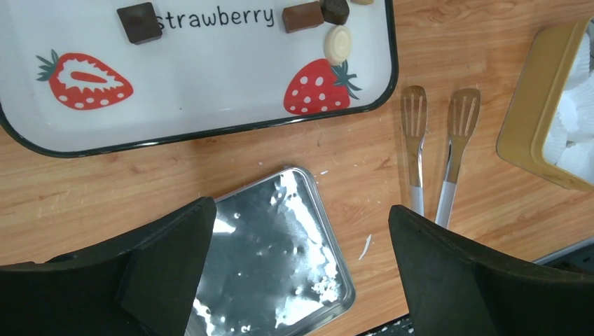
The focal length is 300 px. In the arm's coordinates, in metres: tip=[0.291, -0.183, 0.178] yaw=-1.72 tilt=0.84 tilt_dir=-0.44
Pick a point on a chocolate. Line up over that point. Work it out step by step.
Chocolate: at (136, 15)
Spot straight below the gripper: (253, 176)
Error right in the image ≈ -0.099 m
Error up in the image ≈ 0.135 m
Image right, in the arm's axes = (cos(yaw), sin(yaw)) = (cos(-1.72), sin(-1.72)) = (-0.149, -0.989)
Image up, in the arm's axes = (-sin(yaw), cos(yaw)) = (0.989, -0.149)
Move = error right · image right + error up · image up = -0.099 · (-0.149, -0.989) + 0.135 · (0.989, -0.149) = (0.148, 0.078) m
Goal = tip + move = (0.291, -0.183) + (0.148, 0.078) = (0.439, -0.105) m
Length of the move = √(0.148² + 0.078²) = 0.167 m
Lined up already (within 0.02 m)? 0.167 ≥ 0.02, so no
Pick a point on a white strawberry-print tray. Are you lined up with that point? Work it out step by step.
White strawberry-print tray: at (101, 94)
Spot straight below the gripper: (253, 176)
Error right in the image ≈ -0.132 m
Error up in the image ≈ 0.073 m
Image right, in the arm's axes = (cos(yaw), sin(yaw)) = (cos(-1.72), sin(-1.72)) = (-0.149, -0.989)
Image up, in the arm's axes = (-sin(yaw), cos(yaw)) = (0.989, -0.149)
Move = error right · image right + error up · image up = -0.132 · (-0.149, -0.989) + 0.073 · (0.989, -0.149) = (0.092, 0.120) m
Goal = tip + move = (0.291, -0.183) + (0.092, 0.120) = (0.383, -0.063) m
Length of the move = √(0.092² + 0.120²) = 0.151 m
Lined up (within 0.02 m)? 0.151 ≥ 0.02, so no
